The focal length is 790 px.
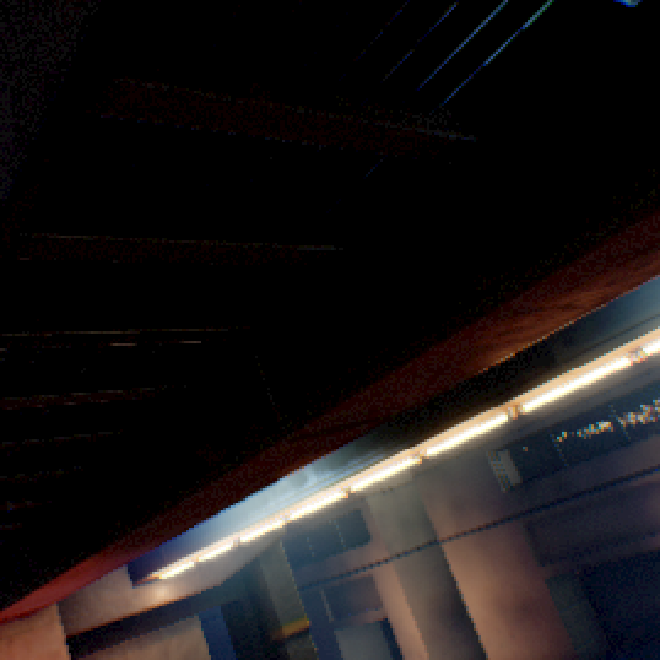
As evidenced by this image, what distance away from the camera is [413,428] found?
14.7 metres

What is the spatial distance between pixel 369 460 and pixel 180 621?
48.2 feet

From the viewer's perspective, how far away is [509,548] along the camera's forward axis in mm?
33426

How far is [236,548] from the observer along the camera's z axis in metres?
26.4

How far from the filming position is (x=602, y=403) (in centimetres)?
2998

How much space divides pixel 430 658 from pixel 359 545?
5.82 m

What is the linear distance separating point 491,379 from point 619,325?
2351 mm

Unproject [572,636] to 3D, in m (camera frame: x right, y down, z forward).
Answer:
(8.99, 11.65, 32.05)

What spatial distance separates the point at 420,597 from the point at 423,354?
33.4 metres

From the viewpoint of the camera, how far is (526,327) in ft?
25.5

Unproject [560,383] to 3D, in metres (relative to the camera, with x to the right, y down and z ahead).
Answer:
(3.64, 0.84, 13.46)

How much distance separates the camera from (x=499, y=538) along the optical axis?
33733 millimetres

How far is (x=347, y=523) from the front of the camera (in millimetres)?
40962

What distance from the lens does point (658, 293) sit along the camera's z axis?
11.2 meters

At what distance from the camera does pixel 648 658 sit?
29.2 meters

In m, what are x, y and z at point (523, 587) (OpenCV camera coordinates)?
(7.44, 10.21, 33.12)
